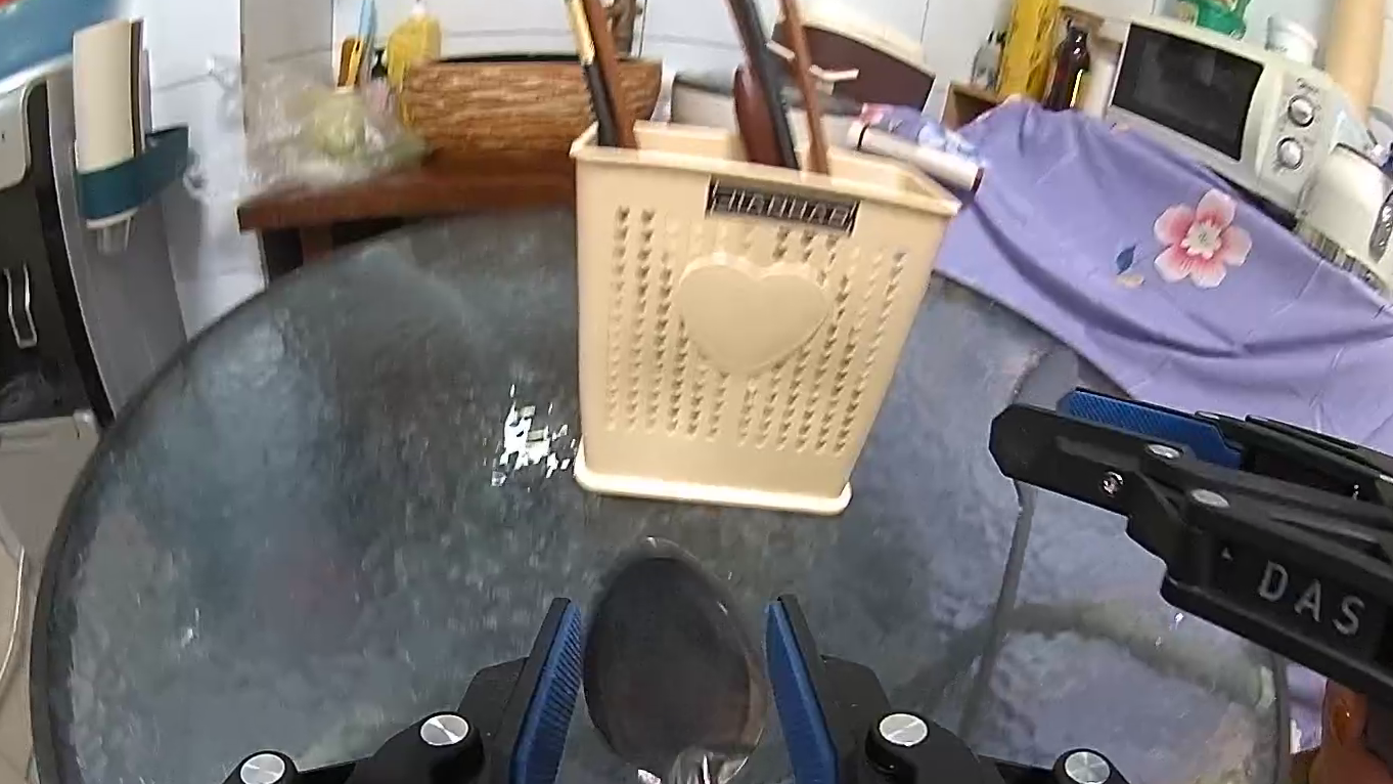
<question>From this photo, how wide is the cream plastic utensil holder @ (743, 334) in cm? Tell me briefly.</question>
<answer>About 12.9cm.</answer>
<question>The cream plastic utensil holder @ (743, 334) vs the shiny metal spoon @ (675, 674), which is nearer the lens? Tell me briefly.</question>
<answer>The shiny metal spoon.</answer>
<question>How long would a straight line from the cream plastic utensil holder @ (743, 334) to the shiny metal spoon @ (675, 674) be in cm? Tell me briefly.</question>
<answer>That's roughly 15.0cm.</answer>
